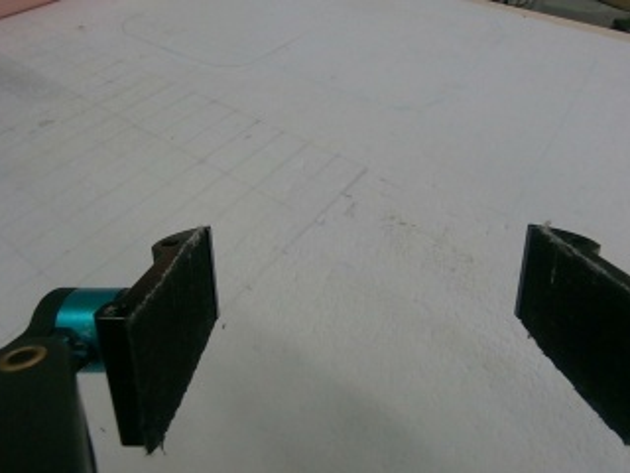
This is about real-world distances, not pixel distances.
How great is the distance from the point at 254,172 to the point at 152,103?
102 mm

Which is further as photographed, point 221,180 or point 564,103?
point 564,103

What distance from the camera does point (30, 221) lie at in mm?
209

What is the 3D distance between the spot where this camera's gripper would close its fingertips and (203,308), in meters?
0.040

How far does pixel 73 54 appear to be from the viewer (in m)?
0.329

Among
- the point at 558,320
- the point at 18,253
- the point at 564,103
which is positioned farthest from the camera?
the point at 564,103

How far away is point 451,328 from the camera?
0.549ft

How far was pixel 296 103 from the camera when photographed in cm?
27.8

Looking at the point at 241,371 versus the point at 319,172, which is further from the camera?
the point at 319,172

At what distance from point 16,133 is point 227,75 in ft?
0.446

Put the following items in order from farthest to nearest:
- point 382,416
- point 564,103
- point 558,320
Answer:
point 564,103
point 382,416
point 558,320

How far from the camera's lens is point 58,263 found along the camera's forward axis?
19.2cm

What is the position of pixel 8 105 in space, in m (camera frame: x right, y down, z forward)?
(-0.199, -0.085, 0.280)

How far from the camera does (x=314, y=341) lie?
0.164 metres

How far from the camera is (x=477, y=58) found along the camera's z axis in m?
0.319

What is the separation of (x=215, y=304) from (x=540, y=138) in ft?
0.737

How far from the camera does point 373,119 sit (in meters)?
0.264

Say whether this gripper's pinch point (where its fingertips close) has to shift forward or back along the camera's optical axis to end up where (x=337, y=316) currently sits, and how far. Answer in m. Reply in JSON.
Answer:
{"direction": "forward", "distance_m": 0.059}

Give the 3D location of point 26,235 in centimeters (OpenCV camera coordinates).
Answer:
(-13.6, 0.0, 20.3)

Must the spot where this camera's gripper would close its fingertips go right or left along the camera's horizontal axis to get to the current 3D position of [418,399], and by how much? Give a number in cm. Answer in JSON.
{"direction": "right", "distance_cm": 2.5}

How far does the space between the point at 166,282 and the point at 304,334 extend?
96mm

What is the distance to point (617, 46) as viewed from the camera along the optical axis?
33.1 centimetres

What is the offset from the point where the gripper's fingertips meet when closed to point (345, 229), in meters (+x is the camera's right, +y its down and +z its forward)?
(0.004, -0.010, 0.091)

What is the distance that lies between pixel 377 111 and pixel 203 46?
158mm

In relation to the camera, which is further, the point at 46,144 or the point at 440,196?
the point at 46,144

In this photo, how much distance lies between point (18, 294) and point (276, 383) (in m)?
0.117

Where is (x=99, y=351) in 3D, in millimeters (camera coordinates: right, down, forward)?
(-35, 19, 70)
